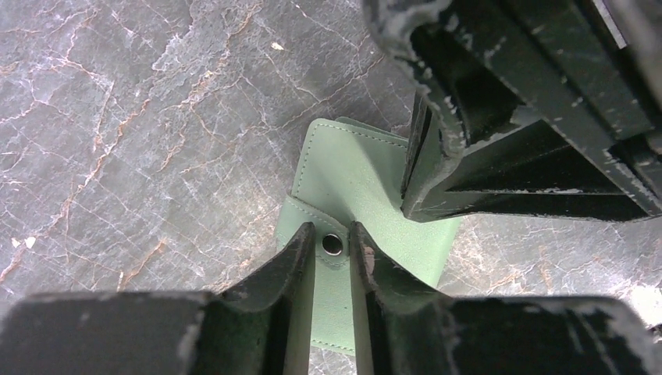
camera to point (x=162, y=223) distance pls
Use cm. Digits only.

17.2

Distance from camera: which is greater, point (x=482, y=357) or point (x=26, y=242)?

point (x=26, y=242)

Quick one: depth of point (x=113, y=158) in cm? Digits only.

16.7

